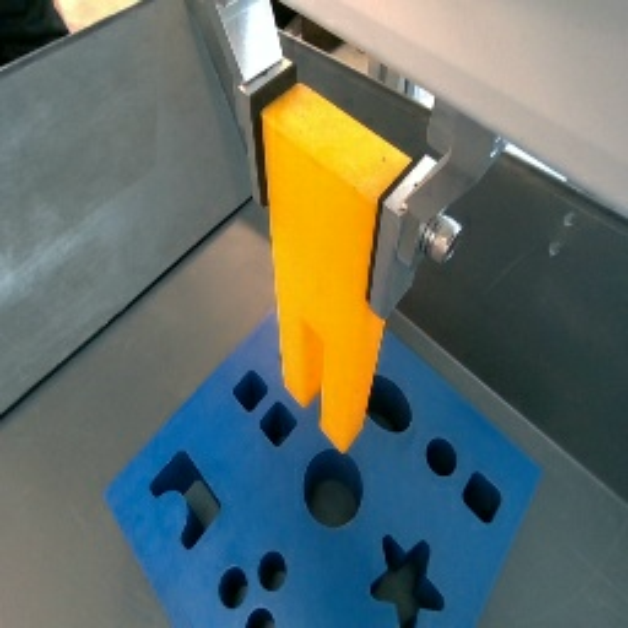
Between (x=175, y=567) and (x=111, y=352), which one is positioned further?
(x=111, y=352)

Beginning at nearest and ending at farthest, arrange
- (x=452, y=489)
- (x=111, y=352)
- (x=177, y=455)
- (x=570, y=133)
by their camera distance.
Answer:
(x=570, y=133) → (x=452, y=489) → (x=177, y=455) → (x=111, y=352)

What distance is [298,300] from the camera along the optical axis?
17.3 cm

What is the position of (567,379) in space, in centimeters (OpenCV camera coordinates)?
(21.0, 3.9, 30.4)

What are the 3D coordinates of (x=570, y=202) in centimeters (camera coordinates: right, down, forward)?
(18.6, -5.9, 26.7)

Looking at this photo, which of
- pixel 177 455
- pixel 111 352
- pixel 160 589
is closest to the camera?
pixel 160 589

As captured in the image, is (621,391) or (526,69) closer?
(526,69)

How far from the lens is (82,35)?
405 millimetres

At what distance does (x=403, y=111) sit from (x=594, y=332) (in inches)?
7.82

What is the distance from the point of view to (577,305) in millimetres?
283

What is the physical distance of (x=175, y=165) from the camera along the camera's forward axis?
1.447 ft

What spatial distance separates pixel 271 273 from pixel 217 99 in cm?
18.6

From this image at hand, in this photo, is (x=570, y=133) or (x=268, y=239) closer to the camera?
(x=570, y=133)

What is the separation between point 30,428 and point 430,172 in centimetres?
39.3

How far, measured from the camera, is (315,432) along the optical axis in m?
0.29

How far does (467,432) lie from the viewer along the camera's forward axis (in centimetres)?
28.4

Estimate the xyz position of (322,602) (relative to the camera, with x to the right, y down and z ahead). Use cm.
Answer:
(1.0, 13.4, 23.5)

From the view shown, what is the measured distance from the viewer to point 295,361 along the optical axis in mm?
211

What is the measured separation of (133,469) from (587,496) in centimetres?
35.6

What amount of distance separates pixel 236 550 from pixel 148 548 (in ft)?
0.20

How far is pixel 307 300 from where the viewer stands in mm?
167

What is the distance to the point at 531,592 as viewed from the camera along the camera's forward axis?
27.7 cm

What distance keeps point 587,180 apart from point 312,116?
8.3 centimetres
